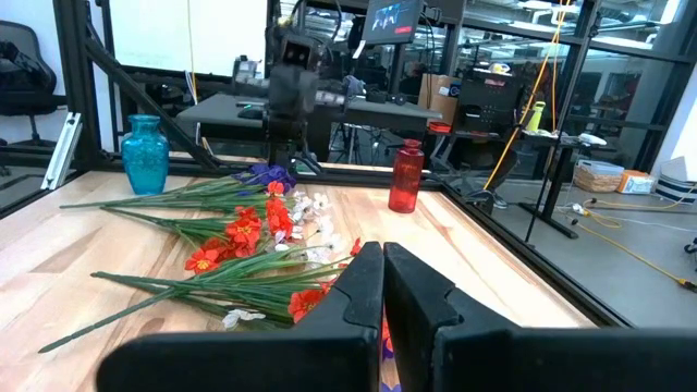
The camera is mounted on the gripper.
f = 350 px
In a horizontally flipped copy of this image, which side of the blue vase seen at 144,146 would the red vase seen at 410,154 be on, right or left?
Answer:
left
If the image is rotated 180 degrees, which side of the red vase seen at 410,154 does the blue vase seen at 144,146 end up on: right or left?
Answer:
right
